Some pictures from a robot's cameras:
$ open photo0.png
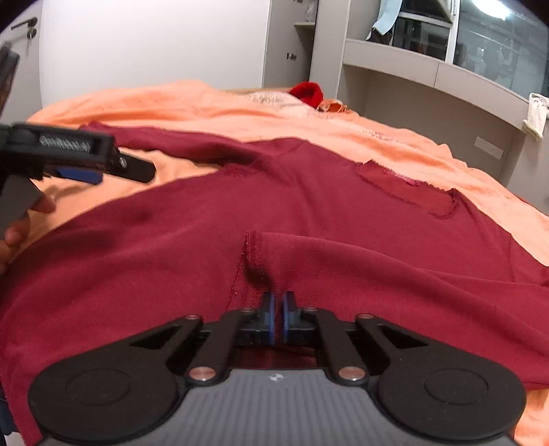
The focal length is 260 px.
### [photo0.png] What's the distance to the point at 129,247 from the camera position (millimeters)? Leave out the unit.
172

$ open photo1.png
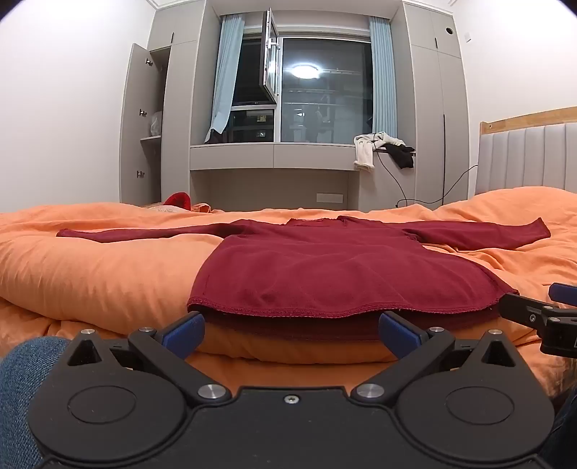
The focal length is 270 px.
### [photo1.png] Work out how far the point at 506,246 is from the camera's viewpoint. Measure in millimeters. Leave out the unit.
528

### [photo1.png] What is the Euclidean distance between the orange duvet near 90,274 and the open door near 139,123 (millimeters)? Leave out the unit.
2360

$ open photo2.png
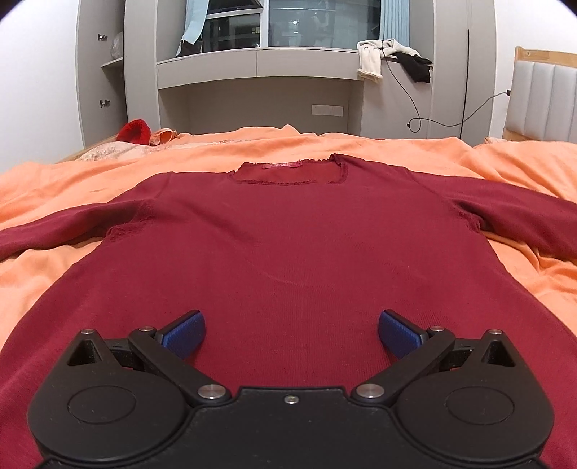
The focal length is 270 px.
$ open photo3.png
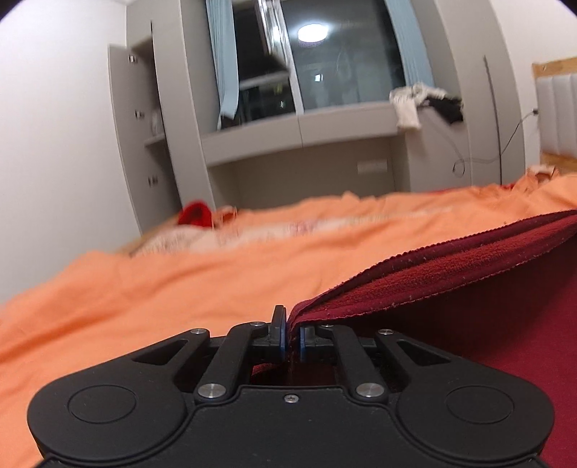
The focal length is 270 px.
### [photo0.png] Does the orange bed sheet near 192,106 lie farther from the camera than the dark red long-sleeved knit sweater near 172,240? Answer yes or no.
yes

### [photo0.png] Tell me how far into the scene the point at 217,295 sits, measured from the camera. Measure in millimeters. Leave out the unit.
168

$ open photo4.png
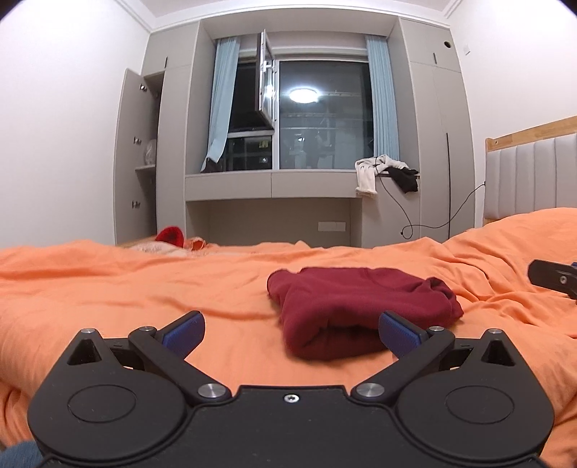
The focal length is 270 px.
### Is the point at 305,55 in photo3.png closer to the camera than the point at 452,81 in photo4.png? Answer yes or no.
no

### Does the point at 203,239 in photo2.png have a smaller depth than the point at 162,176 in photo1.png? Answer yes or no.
yes

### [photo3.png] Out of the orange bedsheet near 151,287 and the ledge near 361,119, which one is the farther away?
ledge

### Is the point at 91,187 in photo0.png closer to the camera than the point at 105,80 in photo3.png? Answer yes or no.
yes

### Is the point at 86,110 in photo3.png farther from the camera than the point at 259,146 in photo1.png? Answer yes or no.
no

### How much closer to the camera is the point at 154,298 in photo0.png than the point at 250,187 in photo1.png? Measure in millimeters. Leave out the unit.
2475

